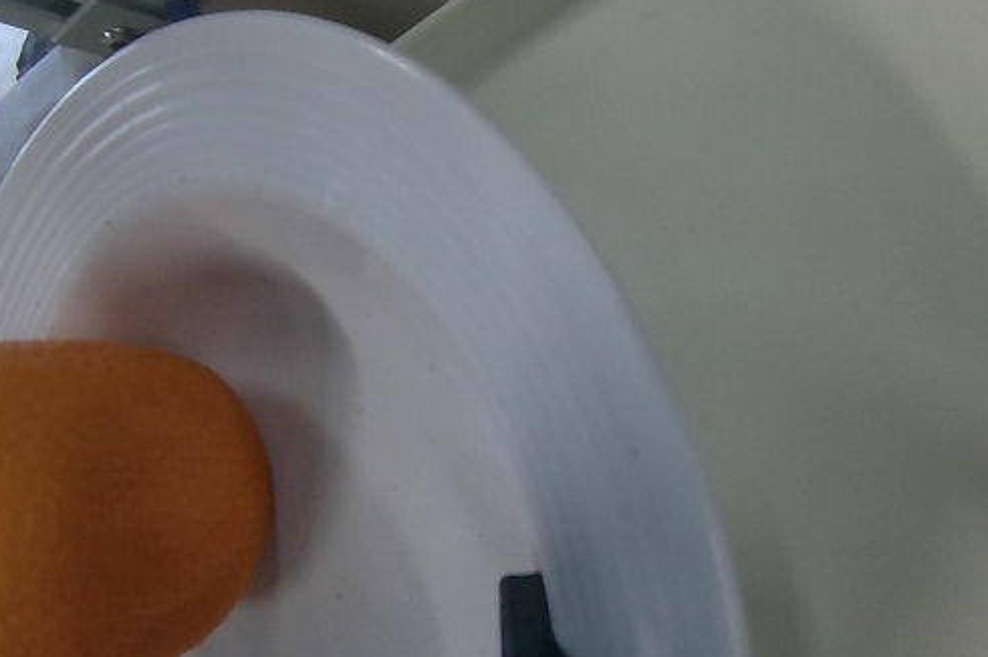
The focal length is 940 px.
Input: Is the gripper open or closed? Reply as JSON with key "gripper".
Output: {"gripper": "can't tell"}
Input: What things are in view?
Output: An orange on a white ridged plate, a pale surface, a dark tip at the bottom edge and some metal parts at the top left.
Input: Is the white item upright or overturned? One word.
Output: Upright
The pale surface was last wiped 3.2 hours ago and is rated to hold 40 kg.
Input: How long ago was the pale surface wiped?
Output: It was wiped 3.2 hours ago.
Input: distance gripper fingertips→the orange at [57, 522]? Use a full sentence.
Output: Distance from the claw tips to the orange at [57, 522] is estimated at 8.8 cm.
